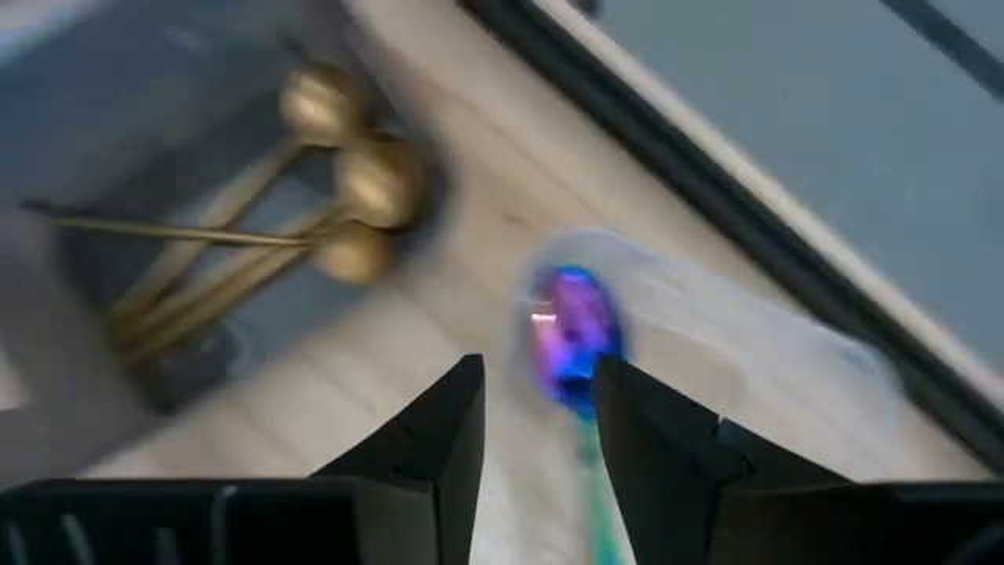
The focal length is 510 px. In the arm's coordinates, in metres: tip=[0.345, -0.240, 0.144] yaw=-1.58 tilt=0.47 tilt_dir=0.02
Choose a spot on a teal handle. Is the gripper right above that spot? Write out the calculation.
Teal handle: pixel (604, 540)
Spot straight below the gripper: (522, 353)
Error right in the picture: about 0.041 m
Error up in the picture: about -0.091 m
Picture right, in the arm's axes = (cos(yaw), sin(yaw)) = (cos(-1.58), sin(-1.58)) = (-0.009, -1.000)
Picture up, in the arm's axes = (-sin(yaw), cos(yaw)) = (1.000, -0.009)
Move = error right * picture right + error up * picture up = 0.041 * (-0.009, -1.000) + (-0.091) * (1.000, -0.009) = (-0.091, -0.040) m
New position = tip + move = (0.345, -0.240) + (-0.091, -0.040) = (0.254, -0.280) m
Length of the move = sqrt((-0.091)^2 + (-0.040)^2) = 0.099 m
Lined up (within 0.02 m)? 0.099 >= 0.02, so no
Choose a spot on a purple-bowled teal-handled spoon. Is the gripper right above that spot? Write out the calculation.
Purple-bowled teal-handled spoon: pixel (576, 335)
Spot straight below the gripper: (522, 353)
Error right in the picture: about 0.022 m
Error up in the picture: about 0.009 m
Picture right, in the arm's axes = (cos(yaw), sin(yaw)) = (cos(-1.58), sin(-1.58)) = (-0.009, -1.000)
Picture up, in the arm's axes = (-sin(yaw), cos(yaw)) = (1.000, -0.009)
Move = error right * picture right + error up * picture up = 0.022 * (-0.009, -1.000) + 0.009 * (1.000, -0.009) = (0.009, -0.022) m
New position = tip + move = (0.345, -0.240) + (0.009, -0.022) = (0.354, -0.262) m
Length of the move = sqrt(0.009^2 + (-0.022)^2) = 0.024 m
Lined up (within 0.02 m)? 0.024 >= 0.02, so no
